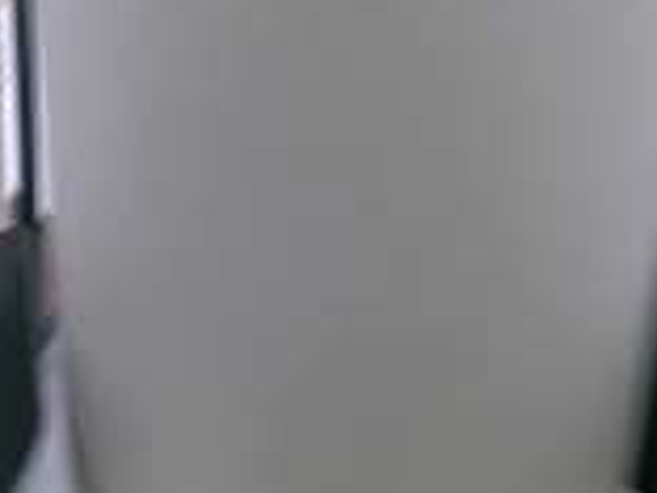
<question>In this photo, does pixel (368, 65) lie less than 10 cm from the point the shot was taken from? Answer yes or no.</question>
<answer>Yes.</answer>
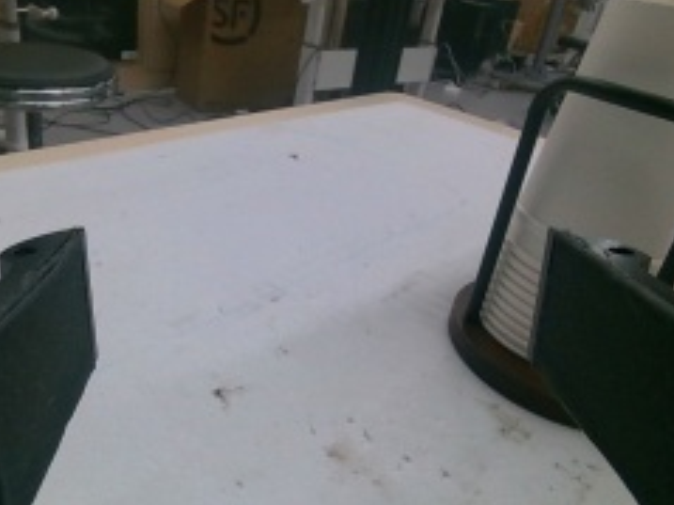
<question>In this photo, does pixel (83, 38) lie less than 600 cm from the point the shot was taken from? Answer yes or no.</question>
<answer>Yes.</answer>
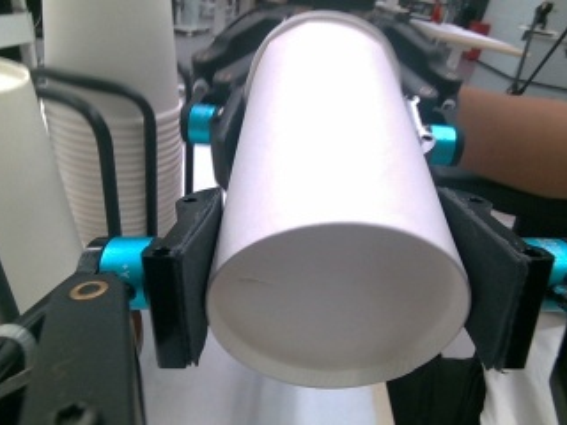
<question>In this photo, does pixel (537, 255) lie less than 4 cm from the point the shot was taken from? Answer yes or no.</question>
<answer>No.</answer>
